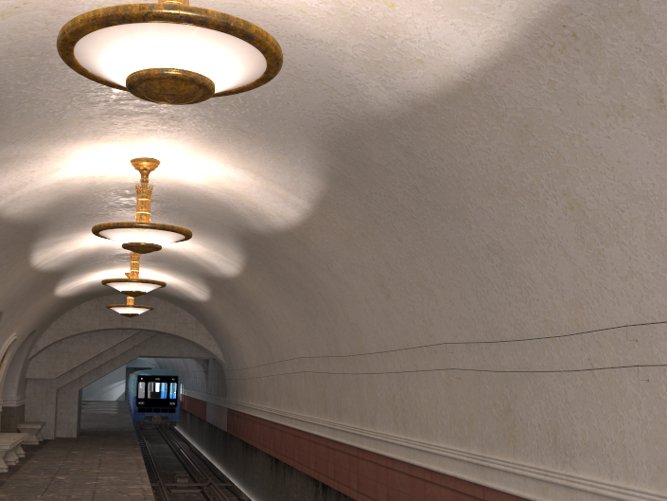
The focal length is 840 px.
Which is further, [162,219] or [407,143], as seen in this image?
[162,219]

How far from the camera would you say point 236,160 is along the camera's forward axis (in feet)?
26.5

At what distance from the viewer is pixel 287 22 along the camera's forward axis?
5.06m

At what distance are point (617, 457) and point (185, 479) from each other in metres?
18.4

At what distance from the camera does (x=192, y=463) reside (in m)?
26.1

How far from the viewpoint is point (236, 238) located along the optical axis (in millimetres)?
11421

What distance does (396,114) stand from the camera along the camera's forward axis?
18.5 ft

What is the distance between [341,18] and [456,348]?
3493 millimetres

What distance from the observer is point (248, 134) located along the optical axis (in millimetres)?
7244

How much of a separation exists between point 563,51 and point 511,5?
1.09 feet

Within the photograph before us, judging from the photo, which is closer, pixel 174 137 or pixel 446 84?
pixel 446 84

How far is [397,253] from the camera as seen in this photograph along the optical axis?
762 centimetres

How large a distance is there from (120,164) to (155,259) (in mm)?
7044

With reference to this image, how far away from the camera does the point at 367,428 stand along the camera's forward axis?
10315mm

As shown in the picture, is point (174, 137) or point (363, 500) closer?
point (174, 137)

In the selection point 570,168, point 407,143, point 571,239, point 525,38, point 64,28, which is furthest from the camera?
point 407,143

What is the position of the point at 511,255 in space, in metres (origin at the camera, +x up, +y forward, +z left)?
(-0.04, 5.85, -1.22)

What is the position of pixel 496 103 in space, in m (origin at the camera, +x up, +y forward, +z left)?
(0.82, 4.81, -0.91)

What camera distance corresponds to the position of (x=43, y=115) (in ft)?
21.5

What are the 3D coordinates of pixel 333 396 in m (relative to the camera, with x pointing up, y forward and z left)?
(-2.07, 11.87, 0.00)

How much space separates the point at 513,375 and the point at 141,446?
28.7 metres

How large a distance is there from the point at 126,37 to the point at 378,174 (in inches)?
135

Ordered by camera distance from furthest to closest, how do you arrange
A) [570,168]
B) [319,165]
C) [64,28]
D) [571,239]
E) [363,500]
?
[363,500]
[319,165]
[571,239]
[570,168]
[64,28]
